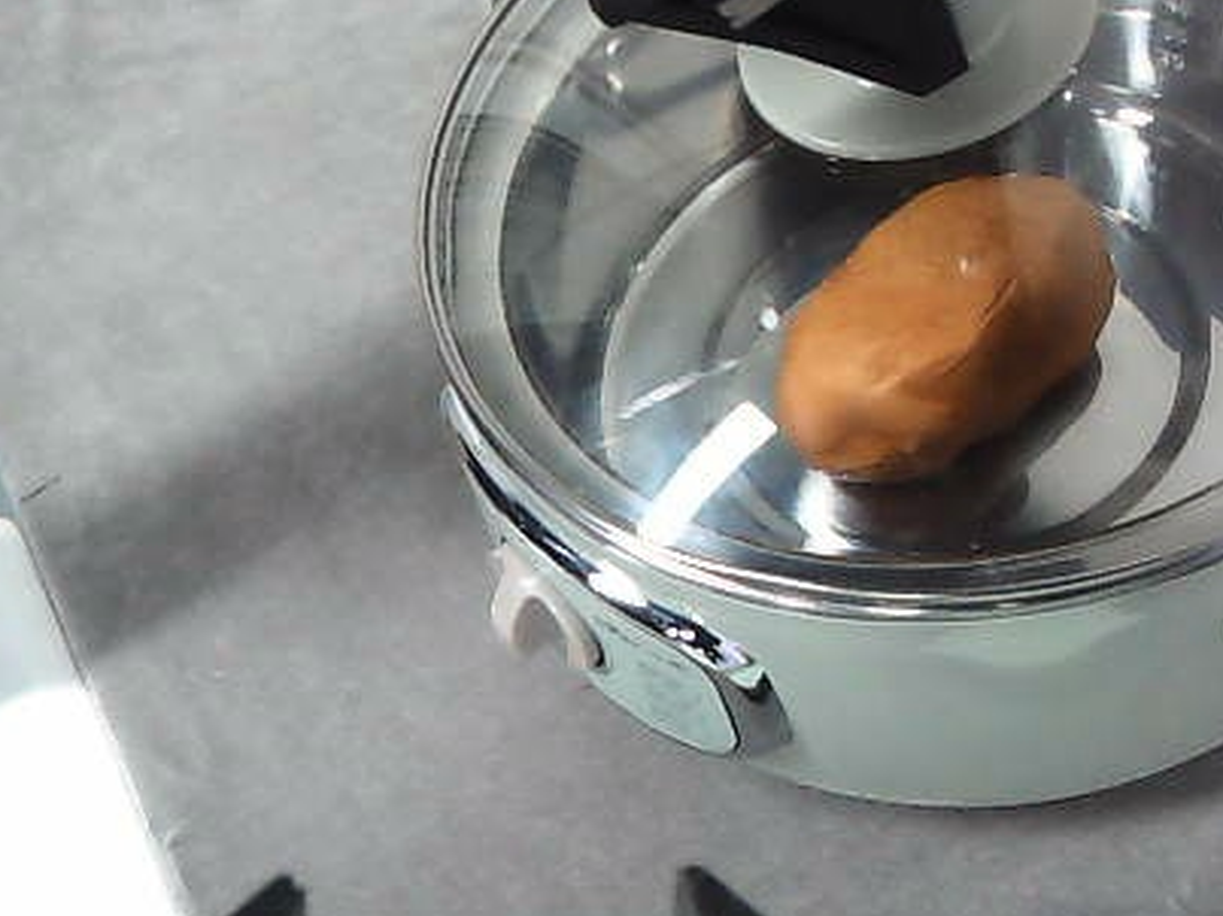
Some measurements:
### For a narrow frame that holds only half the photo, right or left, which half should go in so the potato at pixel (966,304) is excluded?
left

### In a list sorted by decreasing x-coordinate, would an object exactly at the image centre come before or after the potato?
after

